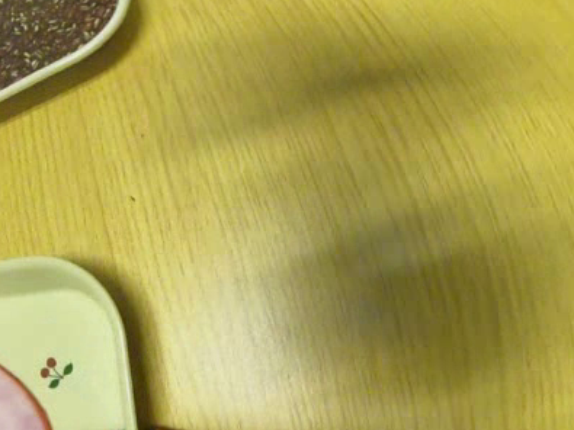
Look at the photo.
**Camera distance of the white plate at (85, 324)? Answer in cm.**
~13.8 centimetres

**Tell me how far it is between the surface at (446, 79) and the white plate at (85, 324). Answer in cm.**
~15.8 centimetres

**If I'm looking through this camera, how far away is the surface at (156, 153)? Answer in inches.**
~6.0 inches

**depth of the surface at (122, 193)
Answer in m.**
~0.150 metres

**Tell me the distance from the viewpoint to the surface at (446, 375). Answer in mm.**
~130 millimetres

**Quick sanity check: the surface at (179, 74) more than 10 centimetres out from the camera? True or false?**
True

